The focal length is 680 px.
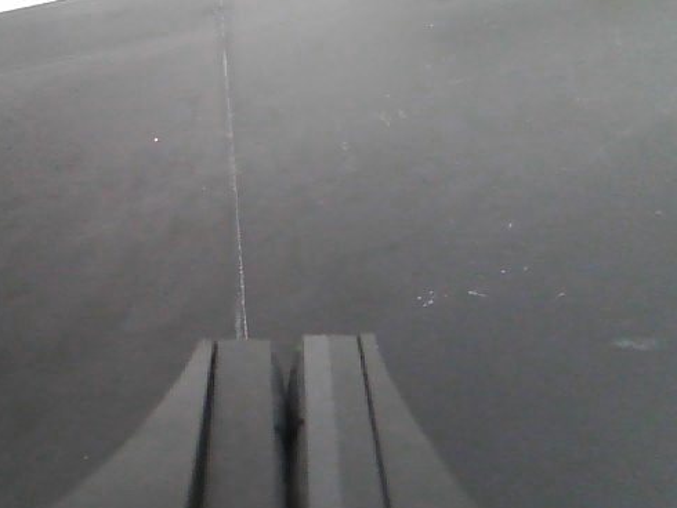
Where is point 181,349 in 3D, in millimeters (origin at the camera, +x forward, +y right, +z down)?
(300, -70, 43)

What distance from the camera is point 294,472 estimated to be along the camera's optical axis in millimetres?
85

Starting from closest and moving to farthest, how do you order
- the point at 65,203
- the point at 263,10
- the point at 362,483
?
the point at 362,483
the point at 65,203
the point at 263,10

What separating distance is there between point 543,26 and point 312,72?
0.165 metres

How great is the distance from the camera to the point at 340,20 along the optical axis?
21.68 inches

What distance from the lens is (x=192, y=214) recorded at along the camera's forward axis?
1.234ft

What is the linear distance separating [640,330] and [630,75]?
20.6 cm

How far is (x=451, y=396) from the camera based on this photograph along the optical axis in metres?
0.266

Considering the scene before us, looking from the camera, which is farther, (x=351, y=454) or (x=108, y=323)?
(x=108, y=323)

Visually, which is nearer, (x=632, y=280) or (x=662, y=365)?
(x=662, y=365)

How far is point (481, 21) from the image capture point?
1.654ft

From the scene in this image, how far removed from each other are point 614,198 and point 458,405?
143mm

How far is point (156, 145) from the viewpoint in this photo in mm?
440

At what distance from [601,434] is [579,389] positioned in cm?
1.9

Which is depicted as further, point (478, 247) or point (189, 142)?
point (189, 142)

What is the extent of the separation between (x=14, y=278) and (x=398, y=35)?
0.323 meters

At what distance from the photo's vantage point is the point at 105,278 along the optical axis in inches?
13.55

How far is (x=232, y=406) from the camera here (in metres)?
0.095

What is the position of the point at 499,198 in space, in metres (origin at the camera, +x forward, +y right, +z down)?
(0.350, 0.081, -0.029)

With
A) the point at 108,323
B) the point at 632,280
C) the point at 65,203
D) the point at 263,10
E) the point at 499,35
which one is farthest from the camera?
the point at 263,10

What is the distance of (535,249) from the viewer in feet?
1.047

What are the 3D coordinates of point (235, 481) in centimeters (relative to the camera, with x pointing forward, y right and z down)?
(8.3, -1.2, 2.7)
